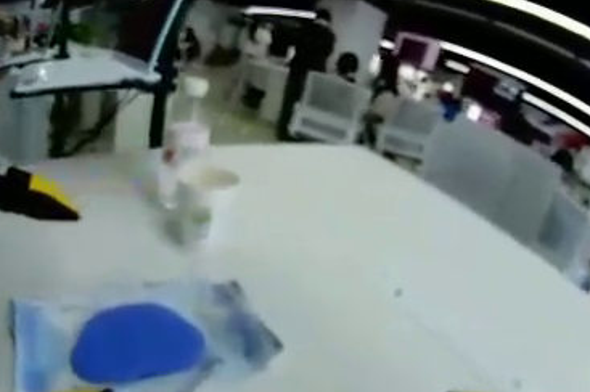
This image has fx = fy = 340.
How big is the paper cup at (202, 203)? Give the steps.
Real span ≈ 9.6 cm
Opposite edges: (192, 246), (212, 168)
Span in the image = √((212 - 192)² + (246 - 168)²) = 81 px
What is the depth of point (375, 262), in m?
0.462
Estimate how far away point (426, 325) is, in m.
0.369
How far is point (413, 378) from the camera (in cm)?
29.5
